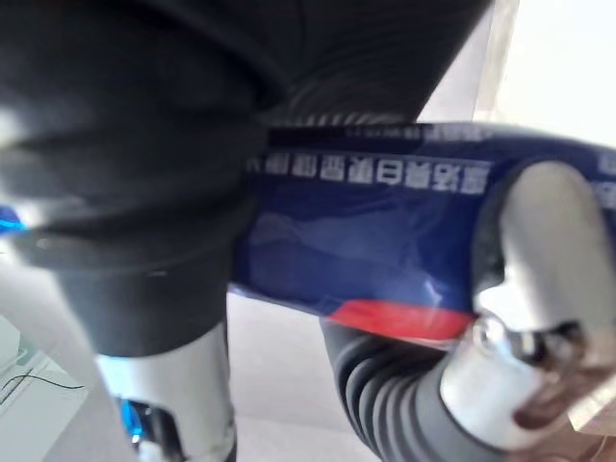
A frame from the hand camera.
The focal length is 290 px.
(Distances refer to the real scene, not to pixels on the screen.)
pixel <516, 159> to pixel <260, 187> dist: 2.3 inches
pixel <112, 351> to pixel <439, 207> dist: 3.1 inches
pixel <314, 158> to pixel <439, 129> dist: 1.1 inches
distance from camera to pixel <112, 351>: 2.5 inches
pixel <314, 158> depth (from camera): 2.8 inches
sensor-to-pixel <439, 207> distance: 2.5 inches
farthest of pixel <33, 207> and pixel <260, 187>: pixel <260, 187>
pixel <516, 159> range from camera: 2.4 inches
